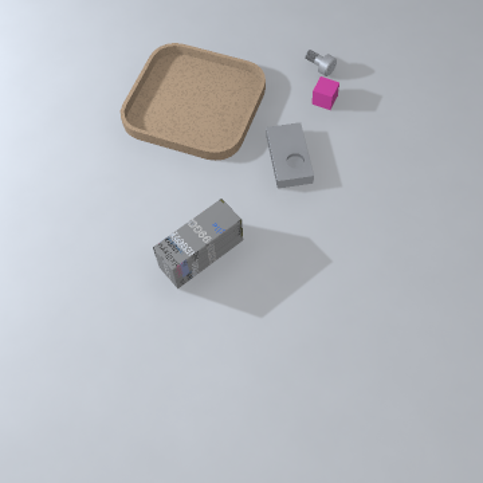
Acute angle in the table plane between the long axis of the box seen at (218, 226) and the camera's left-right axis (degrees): 40°
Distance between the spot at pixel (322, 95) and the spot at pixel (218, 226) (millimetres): 275 mm
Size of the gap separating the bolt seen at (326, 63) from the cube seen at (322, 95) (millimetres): 20 mm
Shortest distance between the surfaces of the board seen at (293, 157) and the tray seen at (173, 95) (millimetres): 27 mm
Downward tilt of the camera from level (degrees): 62°
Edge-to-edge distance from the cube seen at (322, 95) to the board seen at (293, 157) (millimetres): 52 mm
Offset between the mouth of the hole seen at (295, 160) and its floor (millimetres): 7 mm
